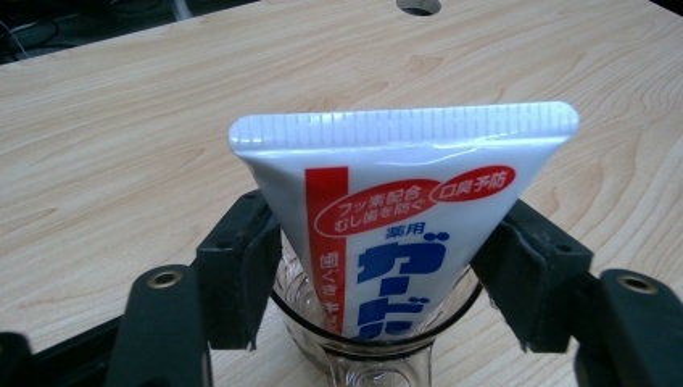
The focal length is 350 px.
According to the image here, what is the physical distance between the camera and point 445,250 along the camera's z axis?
0.066m

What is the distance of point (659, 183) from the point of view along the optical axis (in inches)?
10.03

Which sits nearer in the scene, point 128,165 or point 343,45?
point 128,165

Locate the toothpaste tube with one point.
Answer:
(403, 210)

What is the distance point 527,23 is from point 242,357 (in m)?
0.413

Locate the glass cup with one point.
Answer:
(371, 355)

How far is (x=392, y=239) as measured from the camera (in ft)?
0.236

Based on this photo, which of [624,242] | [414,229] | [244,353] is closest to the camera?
[414,229]

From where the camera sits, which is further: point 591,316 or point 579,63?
point 579,63

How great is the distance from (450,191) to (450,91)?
27.7 centimetres

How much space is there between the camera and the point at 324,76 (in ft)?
1.009

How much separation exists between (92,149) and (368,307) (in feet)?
0.837

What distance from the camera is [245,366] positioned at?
0.177 metres

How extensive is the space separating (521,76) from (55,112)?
394mm

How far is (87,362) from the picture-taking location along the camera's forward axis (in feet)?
0.200

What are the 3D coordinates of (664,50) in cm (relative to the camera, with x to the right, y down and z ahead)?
(32.7, -14.5, 35.2)

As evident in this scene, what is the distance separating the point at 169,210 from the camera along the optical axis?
0.742 feet

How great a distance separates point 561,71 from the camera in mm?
326

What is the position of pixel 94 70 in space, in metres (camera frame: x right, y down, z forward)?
(-0.214, -0.107, 0.300)
